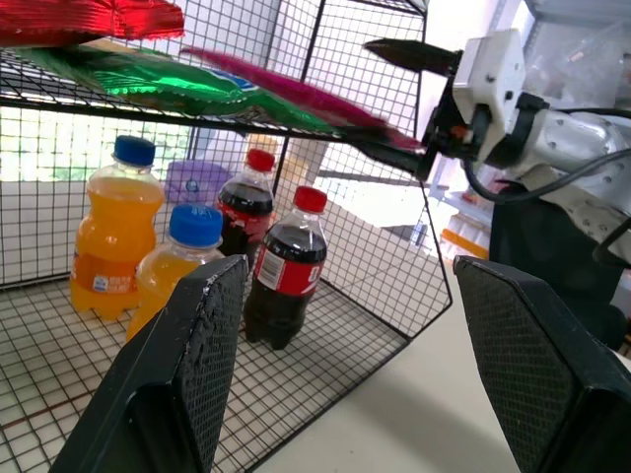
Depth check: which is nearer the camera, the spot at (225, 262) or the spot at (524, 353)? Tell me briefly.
The spot at (524, 353) is closer.
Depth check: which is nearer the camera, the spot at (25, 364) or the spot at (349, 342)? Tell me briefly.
The spot at (25, 364) is closer.
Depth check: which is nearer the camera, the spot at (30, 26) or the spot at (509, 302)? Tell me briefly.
The spot at (509, 302) is closer.
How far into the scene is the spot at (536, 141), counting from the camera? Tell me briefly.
The camera is 28.5cm from the spot at (536, 141).
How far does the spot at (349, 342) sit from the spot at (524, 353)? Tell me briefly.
Around 37.0cm.
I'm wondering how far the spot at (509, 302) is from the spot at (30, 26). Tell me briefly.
Somewhere around 14.9cm.
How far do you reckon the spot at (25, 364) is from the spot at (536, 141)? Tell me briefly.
Best guess: 41.6cm.
